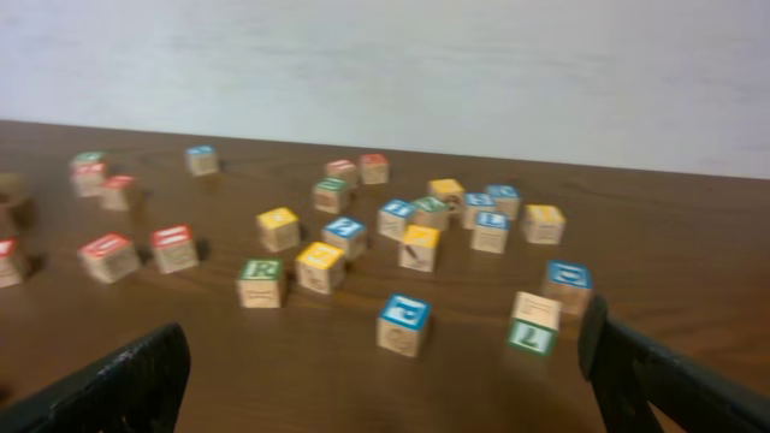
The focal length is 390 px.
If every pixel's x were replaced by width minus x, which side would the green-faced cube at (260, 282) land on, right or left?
right
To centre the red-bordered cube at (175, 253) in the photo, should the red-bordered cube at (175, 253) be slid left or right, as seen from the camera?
right
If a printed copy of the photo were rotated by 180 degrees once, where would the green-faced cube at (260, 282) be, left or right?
right
